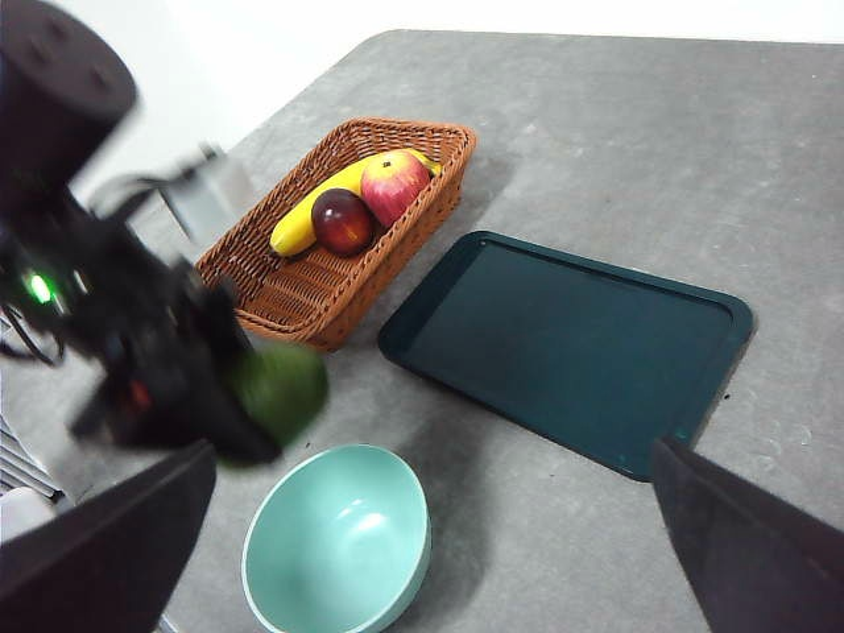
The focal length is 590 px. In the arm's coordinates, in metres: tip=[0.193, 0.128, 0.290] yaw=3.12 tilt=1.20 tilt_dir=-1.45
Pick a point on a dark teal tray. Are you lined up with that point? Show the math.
Dark teal tray: at (608, 359)
Where the gripper would land if lowered straight down: below the picture
Error right in the picture ~ 0.051 m
Error up in the picture ~ 0.226 m
Picture right, in the arm's axes = (cos(yaw), sin(yaw)) = (cos(3.12), sin(3.12)) = (-1.000, 0.022)
Picture up, in the arm's axes = (-sin(yaw), cos(yaw)) = (-0.022, -1.000)
Move = error right * picture right + error up * picture up = 0.051 * (-1.000, 0.022) + 0.226 * (-0.022, -1.000) = (-0.056, -0.225) m
New position = tip + move = (0.193, 0.128) + (-0.056, -0.225) = (0.137, -0.097) m
Distance to move = sqrt((-0.056)**2 + (-0.225)**2) = 0.232 m
Lined up (within 0.02 m)? 0.232 >= 0.02, so no
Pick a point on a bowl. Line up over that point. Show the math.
Bowl: at (338, 537)
Where the gripper would land if lowered straight down: below the picture
Error right in the picture ~ -0.154 m
Error up in the picture ~ 0.119 m
Picture right, in the arm's axes = (cos(yaw), sin(yaw)) = (cos(3.12), sin(3.12)) = (-1.000, 0.022)
Picture up, in the arm's axes = (-sin(yaw), cos(yaw)) = (-0.022, -1.000)
Move = error right * picture right + error up * picture up = -0.154 * (-1.000, 0.022) + 0.119 * (-0.022, -1.000) = (0.151, -0.122) m
New position = tip + move = (0.193, 0.128) + (0.151, -0.122) = (0.344, 0.006) m
Distance to move = sqrt(0.151**2 + (-0.122)**2) = 0.194 m
Lined up before moving (within 0.02 m)? 0.194 >= 0.02, so no
